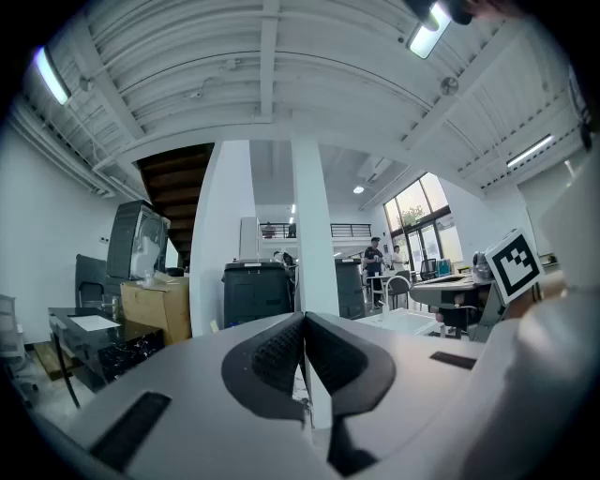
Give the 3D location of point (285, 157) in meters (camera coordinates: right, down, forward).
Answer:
(-0.510, -2.601, 4.024)

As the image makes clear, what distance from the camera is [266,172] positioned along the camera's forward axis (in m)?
4.49

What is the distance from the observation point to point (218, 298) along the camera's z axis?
1.21 metres

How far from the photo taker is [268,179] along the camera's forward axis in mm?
4849

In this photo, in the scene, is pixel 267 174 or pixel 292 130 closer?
pixel 292 130

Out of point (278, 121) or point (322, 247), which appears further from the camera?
point (278, 121)

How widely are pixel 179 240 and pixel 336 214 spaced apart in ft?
17.55

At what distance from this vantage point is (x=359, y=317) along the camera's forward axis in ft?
3.91

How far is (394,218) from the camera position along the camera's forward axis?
224.89 inches

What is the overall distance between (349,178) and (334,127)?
4205 mm

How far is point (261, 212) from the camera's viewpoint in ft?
20.34

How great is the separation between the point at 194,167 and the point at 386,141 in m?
2.67

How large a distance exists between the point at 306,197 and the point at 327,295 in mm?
678

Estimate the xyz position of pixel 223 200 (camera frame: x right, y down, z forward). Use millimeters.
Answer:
(-889, -469, 1458)

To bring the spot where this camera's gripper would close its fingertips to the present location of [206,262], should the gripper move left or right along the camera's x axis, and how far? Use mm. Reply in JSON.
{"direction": "left", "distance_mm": 803}

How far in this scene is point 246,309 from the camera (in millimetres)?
1011

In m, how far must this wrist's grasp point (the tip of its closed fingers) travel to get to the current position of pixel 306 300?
0.76

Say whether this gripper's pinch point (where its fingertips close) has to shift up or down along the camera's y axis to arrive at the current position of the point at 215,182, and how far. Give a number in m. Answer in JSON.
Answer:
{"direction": "up", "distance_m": 0.636}

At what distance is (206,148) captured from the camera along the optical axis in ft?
4.68

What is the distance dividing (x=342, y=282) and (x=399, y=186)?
6001 millimetres

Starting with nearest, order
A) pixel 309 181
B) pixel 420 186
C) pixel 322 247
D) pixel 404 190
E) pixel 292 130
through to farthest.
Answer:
pixel 322 247
pixel 309 181
pixel 292 130
pixel 420 186
pixel 404 190

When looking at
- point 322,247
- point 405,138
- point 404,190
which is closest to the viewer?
point 322,247

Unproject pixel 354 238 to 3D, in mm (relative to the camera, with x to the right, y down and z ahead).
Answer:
(2203, -113, 5679)

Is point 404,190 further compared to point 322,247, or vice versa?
point 404,190

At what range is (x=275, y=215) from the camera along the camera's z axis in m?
6.29

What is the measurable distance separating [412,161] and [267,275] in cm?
245.6

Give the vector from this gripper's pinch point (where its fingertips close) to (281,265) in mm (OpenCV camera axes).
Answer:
(-178, 155, 1071)
